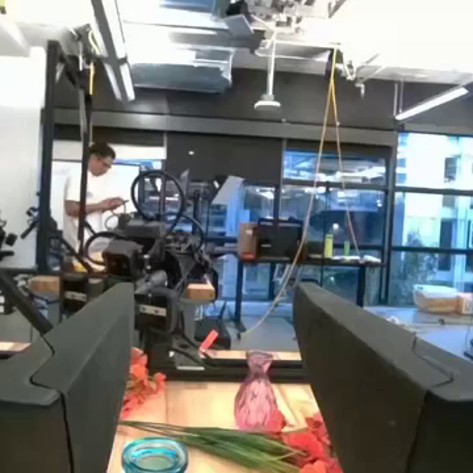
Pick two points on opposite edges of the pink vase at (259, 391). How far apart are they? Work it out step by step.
True size ≈ 4.5 cm
Edges: (239, 388), (273, 393)
Size in the image = √((273 - 239)² + (393 - 388)²) = 34 px
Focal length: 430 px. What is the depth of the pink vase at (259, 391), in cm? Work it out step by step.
Depth = focal length × true size / size in the image = 430 × 4.5 / 34 = 56.9 cm
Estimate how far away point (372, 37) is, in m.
3.77
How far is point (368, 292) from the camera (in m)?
4.43
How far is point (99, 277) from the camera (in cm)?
60.8
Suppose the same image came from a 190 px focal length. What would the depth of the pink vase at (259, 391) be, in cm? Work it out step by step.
Depth = focal length × true size / size in the image = 190 × 4.5 / 34 = 25.1 cm
